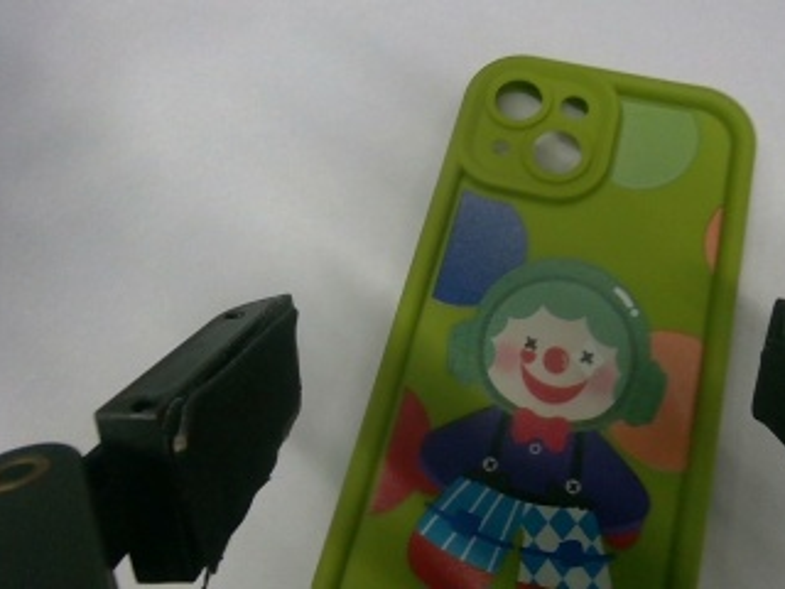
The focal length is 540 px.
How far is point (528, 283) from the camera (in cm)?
12.6
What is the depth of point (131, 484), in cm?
6.0
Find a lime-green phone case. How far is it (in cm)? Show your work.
Location: (528, 482)
Opposite edges: (395, 318), (725, 370)
Apparent size = √((725 − 395)² + (370 − 318)²) = 334 px
Actual size ≈ 7.5 cm
Distance from the camera = focal length × actual size ÷ apparent size = 540 × 7.5 ÷ 334 = 12.1 cm
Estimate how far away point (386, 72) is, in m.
0.16
